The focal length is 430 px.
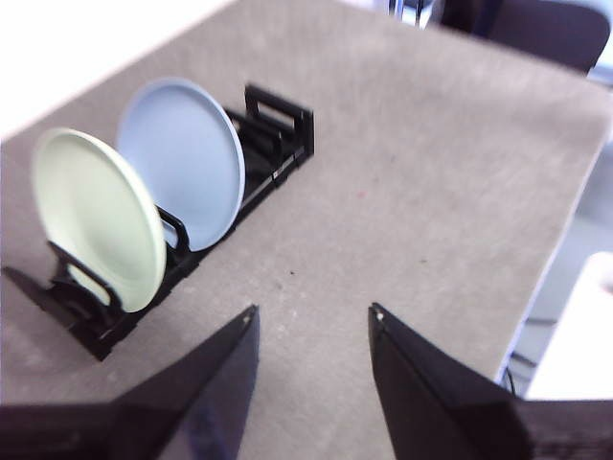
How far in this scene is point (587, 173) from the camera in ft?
2.07

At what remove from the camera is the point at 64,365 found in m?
0.47

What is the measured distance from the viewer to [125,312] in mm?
480

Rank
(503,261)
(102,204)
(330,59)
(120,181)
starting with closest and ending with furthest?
1. (120,181)
2. (102,204)
3. (503,261)
4. (330,59)

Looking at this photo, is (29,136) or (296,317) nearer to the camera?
(296,317)

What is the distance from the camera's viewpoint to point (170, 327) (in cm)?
49.6

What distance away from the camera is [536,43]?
1346mm

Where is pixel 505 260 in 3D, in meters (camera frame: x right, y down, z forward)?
(0.237, 0.037, 0.541)

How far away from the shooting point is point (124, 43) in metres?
0.79

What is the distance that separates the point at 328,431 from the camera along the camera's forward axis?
0.42m

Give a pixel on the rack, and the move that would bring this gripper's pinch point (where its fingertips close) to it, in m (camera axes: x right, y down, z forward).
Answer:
(277, 120), offset (-0.053, -0.188, 0.502)

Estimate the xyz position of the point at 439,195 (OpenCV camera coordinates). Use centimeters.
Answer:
(17.5, -4.9, 60.9)

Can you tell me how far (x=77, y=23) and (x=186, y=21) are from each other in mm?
239

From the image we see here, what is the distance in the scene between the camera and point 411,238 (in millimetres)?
564

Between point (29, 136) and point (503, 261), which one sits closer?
point (503, 261)

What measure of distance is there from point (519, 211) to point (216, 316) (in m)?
0.42

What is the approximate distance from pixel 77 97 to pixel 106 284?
18.06 inches

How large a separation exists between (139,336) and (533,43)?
1.41 meters
